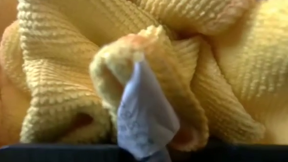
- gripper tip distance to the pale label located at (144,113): 5.5 cm.
